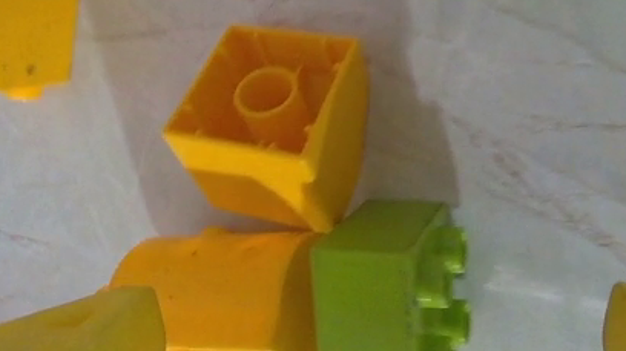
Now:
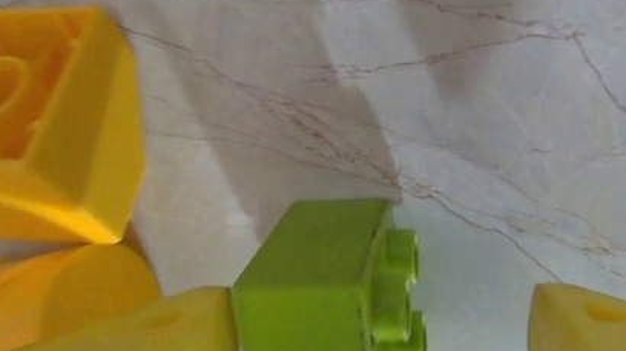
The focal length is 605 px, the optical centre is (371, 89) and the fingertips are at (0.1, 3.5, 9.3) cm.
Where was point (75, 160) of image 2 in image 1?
[327, 162]
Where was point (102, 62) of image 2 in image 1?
[353, 84]
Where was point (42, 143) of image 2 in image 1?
[313, 144]
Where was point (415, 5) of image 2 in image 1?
[625, 77]
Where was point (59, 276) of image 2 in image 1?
[292, 254]
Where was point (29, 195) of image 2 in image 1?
[289, 184]
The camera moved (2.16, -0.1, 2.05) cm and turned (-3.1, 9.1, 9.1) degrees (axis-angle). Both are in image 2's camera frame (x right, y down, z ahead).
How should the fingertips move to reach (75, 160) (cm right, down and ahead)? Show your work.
In image 1: (327, 162)
Lens distortion: small
Without the rotation = (327, 162) rotated by (3.1, -9.1, -9.1) degrees = (239, 144)
Parallax in x = 239 - 75 = 164 px
Pixels from centre = 239 - 371 = -132 px
Depth = (focal length * move right - pixels from centre * move ahead) / parallax = (605 * 2.16 - (-132) * 2.05) / 164 = (1306.8 - (-270.6)) / 164 = 1577.4 / 164 = 9.6 cm
Right of the camera = (x - centre x) * depth / focal length = (75 - 371) * 9.6 / 605 = -4.7 cm
Down from the camera = (y - centre y) * depth / focal length = (160 - 89) * 9.6 / 605 = 1.1 cm
Offset = (right, down, depth) - fingertips = (-4.7, 1.1, 9.6) - (0.1, 3.5, 9.3) = (-4.8, -2.4, 0.3) cm
Would closing now pinch that exact spot? no
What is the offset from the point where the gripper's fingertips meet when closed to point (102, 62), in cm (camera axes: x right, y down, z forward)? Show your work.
In image 1: (353, 84)
Lens distortion: small
Without the rotation = (353, 84) rotated by (3.1, -9.1, -9.1) degrees = (253, 62)
Parallax in x = 253 - 102 = 151 px
Pixels from centre = 253 - 371 = -118 px
Depth = (focal length * move right - pixels from centre * move ahead) / parallax = (605 * 2.16 - (-118) * 2.05) / 151 = (1306.8 - (-241.9)) / 151 = 1548.7 / 151 = 10.3 cm
Right of the camera = (x - centre x) * depth / focal length = (102 - 371) * 10.3 / 605 = -4.6 cm
Down from the camera = (y - centre y) * depth / focal length = (62 - 89) * 10.3 / 605 = -0.5 cm
Offset = (right, down, depth) - fingertips = (-4.6, -0.5, 10.3) - (0.1, 3.5, 9.3) = (-4.7, -4.0, 1.0) cm
Would closing now pinch that exact spot? no
